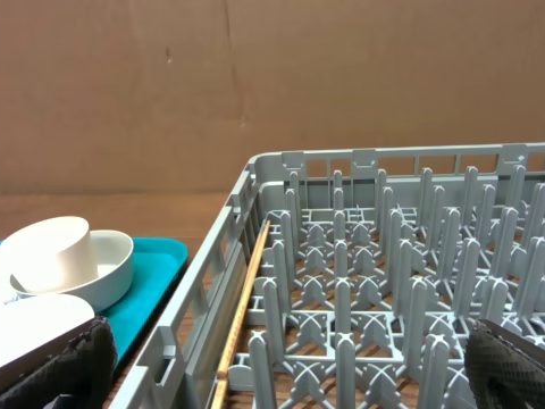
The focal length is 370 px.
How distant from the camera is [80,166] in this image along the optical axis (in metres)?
0.68

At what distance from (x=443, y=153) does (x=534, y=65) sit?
0.701ft

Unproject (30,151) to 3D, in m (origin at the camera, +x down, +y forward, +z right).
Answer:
(-0.096, 0.682, -0.439)

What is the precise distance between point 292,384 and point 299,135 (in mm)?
401

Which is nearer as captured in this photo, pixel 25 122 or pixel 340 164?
pixel 340 164

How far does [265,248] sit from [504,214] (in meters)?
0.26

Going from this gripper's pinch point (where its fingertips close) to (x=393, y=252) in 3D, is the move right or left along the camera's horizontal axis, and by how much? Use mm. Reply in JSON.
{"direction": "right", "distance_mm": 122}

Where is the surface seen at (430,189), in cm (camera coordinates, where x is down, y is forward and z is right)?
(-1.9, 43.6, 19.1)

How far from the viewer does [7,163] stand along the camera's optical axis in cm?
70.0

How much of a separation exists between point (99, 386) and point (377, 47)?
548mm

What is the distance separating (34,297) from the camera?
1.108ft

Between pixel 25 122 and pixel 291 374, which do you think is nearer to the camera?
pixel 291 374

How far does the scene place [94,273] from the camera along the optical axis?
0.39 metres

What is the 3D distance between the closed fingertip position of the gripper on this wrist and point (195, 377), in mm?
181

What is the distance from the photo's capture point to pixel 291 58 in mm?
548

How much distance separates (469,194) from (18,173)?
0.77 metres

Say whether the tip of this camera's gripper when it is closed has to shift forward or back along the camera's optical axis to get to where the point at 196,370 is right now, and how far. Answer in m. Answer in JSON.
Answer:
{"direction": "forward", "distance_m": 0.155}

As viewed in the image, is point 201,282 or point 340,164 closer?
point 201,282

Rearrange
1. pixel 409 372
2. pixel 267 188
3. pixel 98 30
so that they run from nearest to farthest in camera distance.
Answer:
pixel 409 372 < pixel 267 188 < pixel 98 30

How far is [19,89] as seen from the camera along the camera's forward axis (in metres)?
0.63

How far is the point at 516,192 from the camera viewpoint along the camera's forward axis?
1.394ft

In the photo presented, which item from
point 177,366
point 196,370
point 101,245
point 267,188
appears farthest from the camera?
point 267,188

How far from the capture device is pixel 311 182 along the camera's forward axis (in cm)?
48.9

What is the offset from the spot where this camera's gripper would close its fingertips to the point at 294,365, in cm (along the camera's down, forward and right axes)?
(9.2, 19.5, 1.4)

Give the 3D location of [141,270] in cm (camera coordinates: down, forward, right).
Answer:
(7.9, 44.7, -15.6)

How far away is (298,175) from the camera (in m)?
0.49

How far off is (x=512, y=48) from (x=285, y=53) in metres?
0.32
